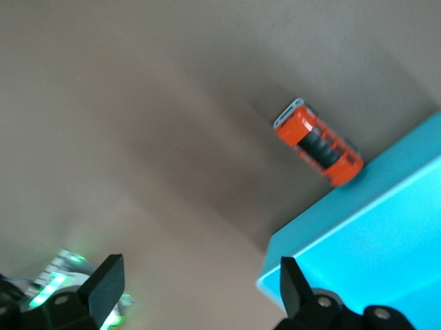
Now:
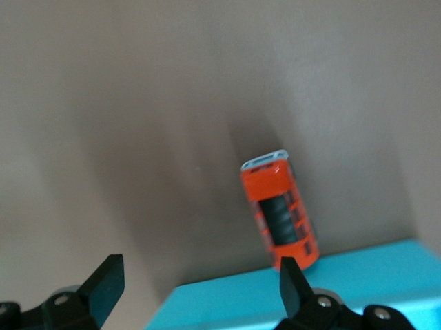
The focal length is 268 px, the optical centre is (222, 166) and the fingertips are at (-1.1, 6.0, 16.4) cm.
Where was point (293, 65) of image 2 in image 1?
[274, 32]
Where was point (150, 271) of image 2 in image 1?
[247, 234]
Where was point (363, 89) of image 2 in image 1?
[336, 19]
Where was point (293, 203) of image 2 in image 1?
[323, 132]
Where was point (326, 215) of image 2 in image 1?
[355, 129]
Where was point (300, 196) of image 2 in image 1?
[326, 124]
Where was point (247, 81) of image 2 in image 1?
[246, 62]
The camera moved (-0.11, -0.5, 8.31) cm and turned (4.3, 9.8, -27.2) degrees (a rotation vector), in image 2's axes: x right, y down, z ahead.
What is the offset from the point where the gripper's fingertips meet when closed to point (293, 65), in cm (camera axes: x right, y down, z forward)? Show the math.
Same point in image 1: (274, 32)
Lens distortion: small
With the camera's turn undone = (274, 32) rotated by (-4.3, -9.8, 27.2) degrees = (275, 85)
Disparity in y = 85 − 65 = 20 px
Pixels from centre = 85 − 166 = -81 px
Depth = (focal length × move down − pixels from centre × move ahead) / disparity = (268 × (-0.5) − (-81) × 8.31) / 20 = (-134 − (-673.11)) / 20 = 539.11 / 20 = 27.0 cm
Right of the camera ≈ 7.3 cm
Down from the camera ≈ -10.2 cm
Offset = (right, down, depth) − fingertips = (7.3, -10.2, 27.0) − (-1.1, 6.0, 16.4) = (8.4, -16.2, 10.6) cm
Between the fingers? no
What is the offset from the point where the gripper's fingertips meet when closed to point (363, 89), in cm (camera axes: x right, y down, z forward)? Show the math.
Same point in image 1: (336, 19)
Lens distortion: small
With the camera's turn undone = (336, 19) rotated by (-4.3, -9.8, 27.2) degrees = (328, 103)
Disparity in x = 328 − 363 = -35 px
Pixels from centre = 328 − 222 = 106 px
Depth = (focal length × move right − pixels from centre × move ahead) / disparity = (268 × (-0.11) − 106 × 8.31) / (-35) = (-29.48 − 880.86) / (-35) = -910.34 / (-35) = 26.0 cm
Right of the camera ≈ 13.9 cm
Down from the camera ≈ -7.5 cm
Offset = (right, down, depth) − fingertips = (13.9, -7.5, 26.0) − (-1.1, 6.0, 16.4) = (15.0, -13.5, 9.6) cm
Between the fingers? no
